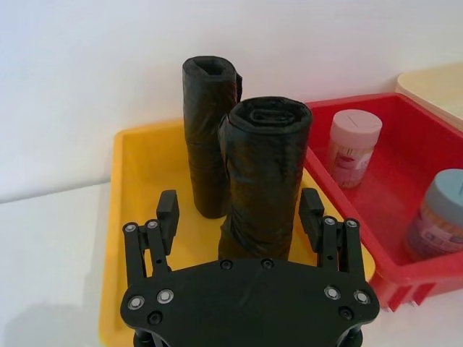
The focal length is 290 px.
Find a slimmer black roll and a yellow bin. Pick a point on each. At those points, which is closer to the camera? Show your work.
Slimmer black roll: pixel (211, 79), depth ≈ 21.7 cm
Yellow bin: pixel (150, 160), depth ≈ 36.4 cm
Comparison: 21.7 < 36.4
Answer: slimmer black roll
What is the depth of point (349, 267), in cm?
13.3
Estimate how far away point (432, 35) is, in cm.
41.4
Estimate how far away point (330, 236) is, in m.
0.15
